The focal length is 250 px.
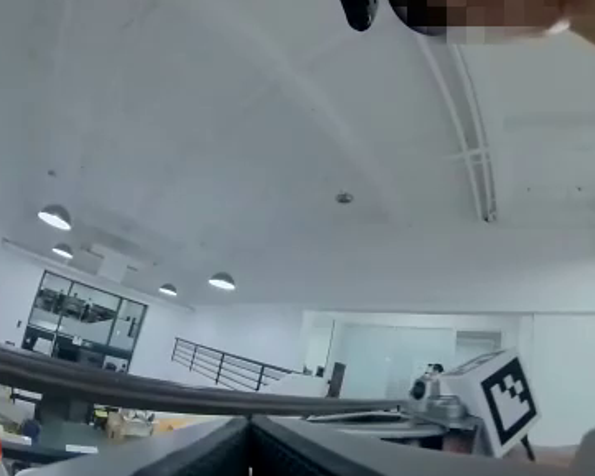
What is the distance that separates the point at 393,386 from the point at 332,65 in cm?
510.3

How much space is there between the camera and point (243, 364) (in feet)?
14.89

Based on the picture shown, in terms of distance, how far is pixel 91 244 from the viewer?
4509 mm

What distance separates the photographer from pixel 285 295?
4577 mm

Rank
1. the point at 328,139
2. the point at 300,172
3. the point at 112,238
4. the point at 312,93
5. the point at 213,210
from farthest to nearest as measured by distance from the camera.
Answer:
the point at 112,238, the point at 213,210, the point at 300,172, the point at 328,139, the point at 312,93

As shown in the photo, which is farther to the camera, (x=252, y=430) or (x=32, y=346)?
(x=32, y=346)

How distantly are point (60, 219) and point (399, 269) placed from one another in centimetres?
491.4

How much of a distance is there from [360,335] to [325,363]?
94.8 centimetres

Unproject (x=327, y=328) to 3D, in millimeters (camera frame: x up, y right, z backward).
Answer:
(-1897, 677, -5103)

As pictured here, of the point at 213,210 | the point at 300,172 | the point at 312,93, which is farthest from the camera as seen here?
the point at 213,210

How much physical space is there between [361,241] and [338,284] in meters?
0.81

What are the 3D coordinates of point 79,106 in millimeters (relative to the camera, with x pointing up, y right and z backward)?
(1834, -2574, -2297)

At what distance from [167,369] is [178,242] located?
119.91 inches

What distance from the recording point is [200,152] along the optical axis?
10.367ft

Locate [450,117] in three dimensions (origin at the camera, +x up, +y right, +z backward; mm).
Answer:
(1212, 1527, -2324)

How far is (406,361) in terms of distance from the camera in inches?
174.48

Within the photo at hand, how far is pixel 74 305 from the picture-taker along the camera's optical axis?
4.24 meters

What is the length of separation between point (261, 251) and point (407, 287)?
115.21 inches

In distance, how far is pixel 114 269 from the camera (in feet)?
15.29

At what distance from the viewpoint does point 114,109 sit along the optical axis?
246.1 cm

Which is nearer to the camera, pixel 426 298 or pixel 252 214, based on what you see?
pixel 426 298

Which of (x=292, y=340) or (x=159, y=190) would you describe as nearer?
(x=159, y=190)

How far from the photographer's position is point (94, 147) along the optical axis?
2.88 metres
